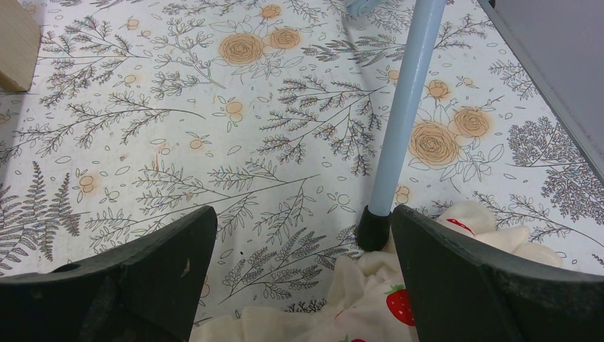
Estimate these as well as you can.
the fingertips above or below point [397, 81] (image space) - below
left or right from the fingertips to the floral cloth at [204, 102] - left
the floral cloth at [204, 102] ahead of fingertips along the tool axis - 120 millimeters
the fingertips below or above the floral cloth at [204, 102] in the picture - below
